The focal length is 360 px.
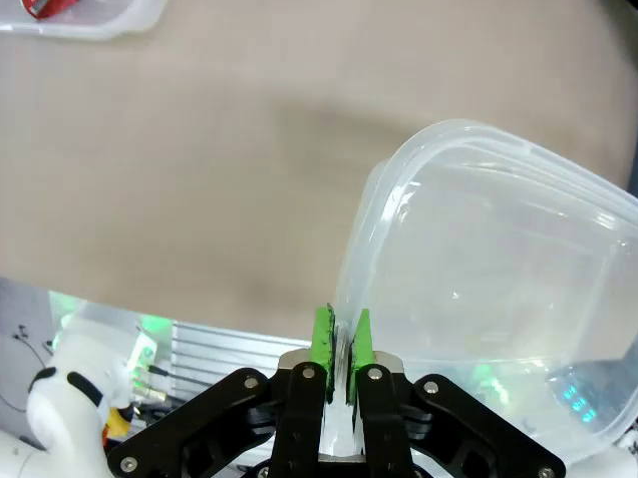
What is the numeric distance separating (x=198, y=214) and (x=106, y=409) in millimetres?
308

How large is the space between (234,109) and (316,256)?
0.572 ft

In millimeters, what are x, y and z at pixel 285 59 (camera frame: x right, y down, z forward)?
(-32, -171, 317)

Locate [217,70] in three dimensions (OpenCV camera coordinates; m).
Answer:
(-0.097, -0.161, 0.313)

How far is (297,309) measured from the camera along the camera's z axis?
1.354 feet

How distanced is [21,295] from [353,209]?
1562mm

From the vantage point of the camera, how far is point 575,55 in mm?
337

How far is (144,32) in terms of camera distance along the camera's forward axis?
288mm

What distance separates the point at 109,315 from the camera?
49.4cm

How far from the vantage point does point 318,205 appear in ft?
1.222

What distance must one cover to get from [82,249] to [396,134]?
368 millimetres

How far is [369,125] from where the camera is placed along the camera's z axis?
349mm

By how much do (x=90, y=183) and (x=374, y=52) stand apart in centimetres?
32.3

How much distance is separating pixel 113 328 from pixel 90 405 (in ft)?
0.486

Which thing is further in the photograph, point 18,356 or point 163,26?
point 18,356

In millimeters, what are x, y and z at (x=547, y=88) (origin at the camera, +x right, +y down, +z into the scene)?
(273, -182, 350)

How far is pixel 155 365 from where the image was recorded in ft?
1.827

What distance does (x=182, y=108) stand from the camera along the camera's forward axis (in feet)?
1.054

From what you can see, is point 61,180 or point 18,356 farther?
point 18,356

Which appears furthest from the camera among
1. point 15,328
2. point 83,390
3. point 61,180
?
point 15,328

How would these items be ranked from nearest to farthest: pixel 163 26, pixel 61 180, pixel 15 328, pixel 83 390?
pixel 163 26, pixel 61 180, pixel 83 390, pixel 15 328

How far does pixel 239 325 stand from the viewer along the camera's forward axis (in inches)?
16.25

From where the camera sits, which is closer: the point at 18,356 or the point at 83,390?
the point at 83,390
